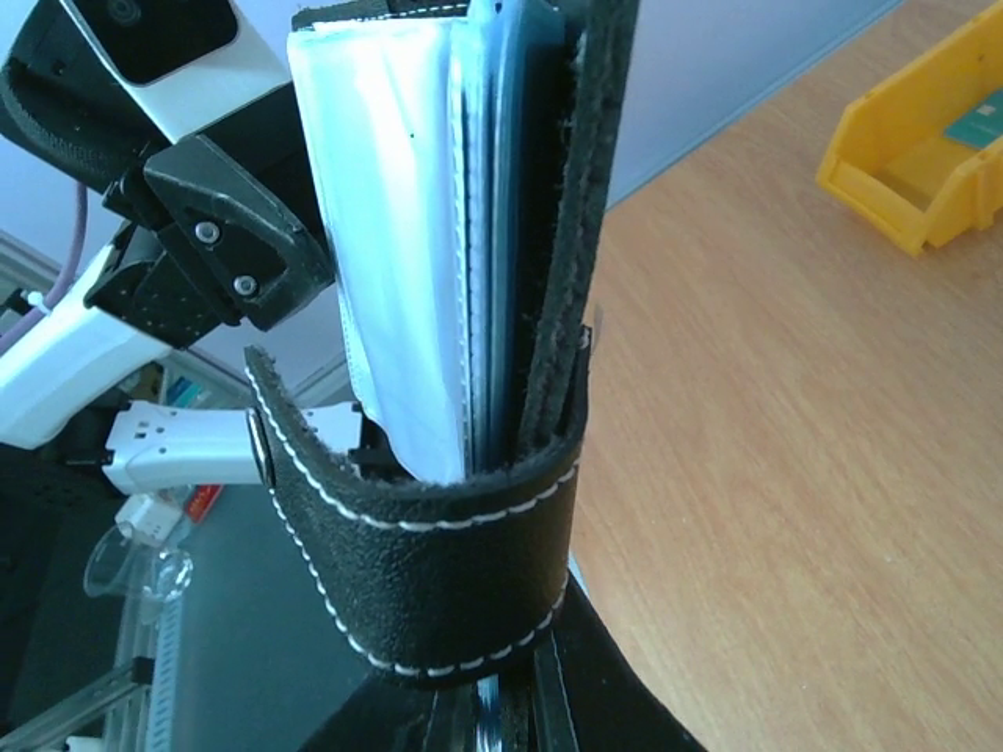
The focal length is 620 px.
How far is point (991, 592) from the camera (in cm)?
35.9
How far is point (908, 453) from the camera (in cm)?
41.8
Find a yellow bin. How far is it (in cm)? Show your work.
Pixel: (903, 124)
Edge pixels: (896, 72), (994, 210)
Size in pixels = √((994 - 896)² + (210 - 72)²) = 169 px
True size ≈ 13.2 cm
Depth = focal length · true size / size in pixels = 620 · 13.2 / 169 = 48.4 cm
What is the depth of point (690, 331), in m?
0.566
